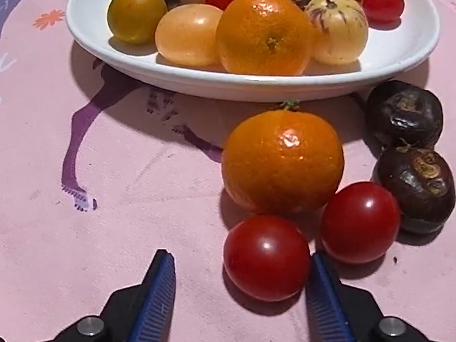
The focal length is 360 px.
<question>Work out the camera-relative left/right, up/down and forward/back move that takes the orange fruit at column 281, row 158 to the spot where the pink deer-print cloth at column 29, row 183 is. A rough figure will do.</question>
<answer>12cm to the left / 1cm down / 4cm forward</answer>
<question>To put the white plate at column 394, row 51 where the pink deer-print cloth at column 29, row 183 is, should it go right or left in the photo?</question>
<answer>Left</answer>
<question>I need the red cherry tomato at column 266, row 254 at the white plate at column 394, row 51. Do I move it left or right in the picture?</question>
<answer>Right</answer>
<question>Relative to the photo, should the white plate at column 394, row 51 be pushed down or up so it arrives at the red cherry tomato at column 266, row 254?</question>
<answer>Down</answer>
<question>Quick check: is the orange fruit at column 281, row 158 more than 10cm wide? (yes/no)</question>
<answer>No</answer>
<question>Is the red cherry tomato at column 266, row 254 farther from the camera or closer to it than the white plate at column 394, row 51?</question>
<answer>Closer</answer>
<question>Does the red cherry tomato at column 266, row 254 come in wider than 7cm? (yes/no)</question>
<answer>No</answer>
